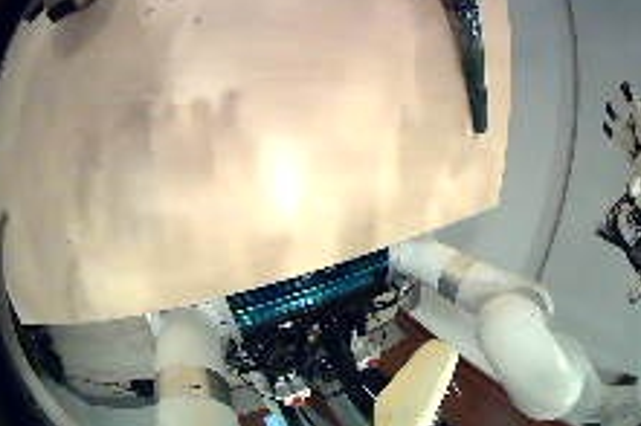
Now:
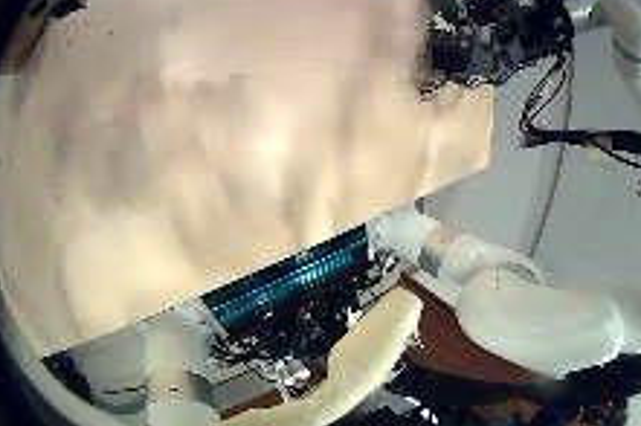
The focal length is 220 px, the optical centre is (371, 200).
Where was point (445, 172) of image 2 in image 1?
[461, 203]
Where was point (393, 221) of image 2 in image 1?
[414, 246]
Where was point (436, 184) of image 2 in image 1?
[455, 215]
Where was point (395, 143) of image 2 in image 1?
[424, 174]
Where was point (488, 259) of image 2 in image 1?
[502, 282]
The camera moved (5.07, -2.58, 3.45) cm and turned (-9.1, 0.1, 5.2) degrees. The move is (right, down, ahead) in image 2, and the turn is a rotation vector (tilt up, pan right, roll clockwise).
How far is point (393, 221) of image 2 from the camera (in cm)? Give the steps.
In image 1: (414, 246)
Lens distortion: small
With the camera's turn undone = (414, 246) rotated by (9.1, -0.1, -5.2) degrees = (415, 206)
Parallax in x = 415 - 393 = 22 px
Pixels from centre = 415 - 371 = 44 px
Depth = (focal length · move right - pixels from centre · move ahead) / parallax = (220 · 5.07 - 44 · 3.45) / 22 = (1115.4 - 151.8) / 22 = 963.6 / 22 = 43.8 cm
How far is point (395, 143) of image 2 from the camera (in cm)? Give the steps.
In image 1: (424, 174)
Lens distortion: small
With the camera's turn undone = (424, 174) rotated by (9.1, -0.1, -5.2) degrees = (421, 133)
Parallax in x = 421 - 395 = 26 px
Pixels from centre = 421 - 371 = 50 px
Depth = (focal length · move right - pixels from centre · move ahead) / parallax = (220 · 5.07 - 50 · 3.45) / 26 = (1115.4 - 172.5) / 26 = 942.9 / 26 = 36.3 cm
